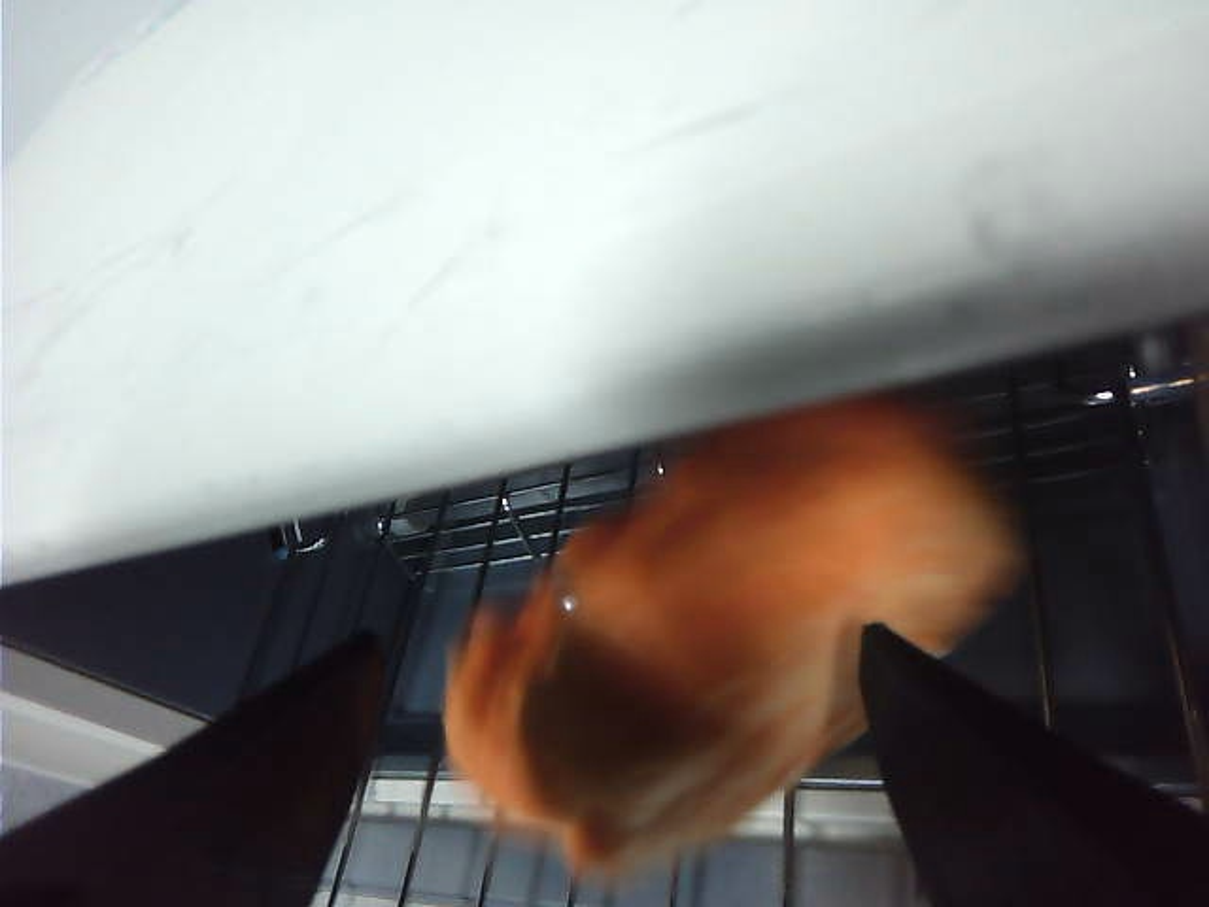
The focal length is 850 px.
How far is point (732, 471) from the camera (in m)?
0.14
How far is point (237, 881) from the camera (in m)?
0.09
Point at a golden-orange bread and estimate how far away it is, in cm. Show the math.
Position in the image: (669, 675)
Edge pixels: (499, 805), (949, 451)
Span in the image = √((949 − 499)² + (805 − 451)²) = 573 px
True span ≈ 9.2 cm
Distance = focal length × true span / span in the image = 850 × 9.2 / 573 = 13.6 cm
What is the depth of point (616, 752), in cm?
12.8
